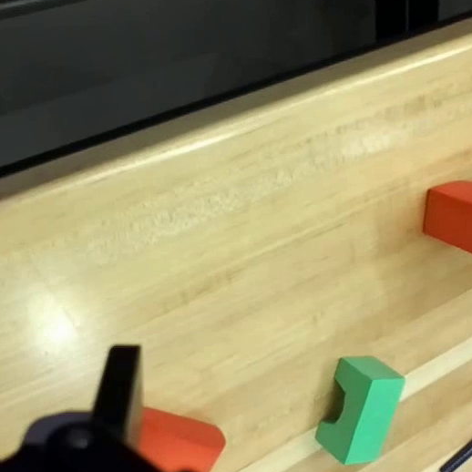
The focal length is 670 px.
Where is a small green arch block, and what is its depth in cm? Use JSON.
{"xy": [352, 437], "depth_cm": 50.5}
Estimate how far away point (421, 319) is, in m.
0.549
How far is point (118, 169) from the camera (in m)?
0.358
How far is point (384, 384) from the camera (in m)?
0.495
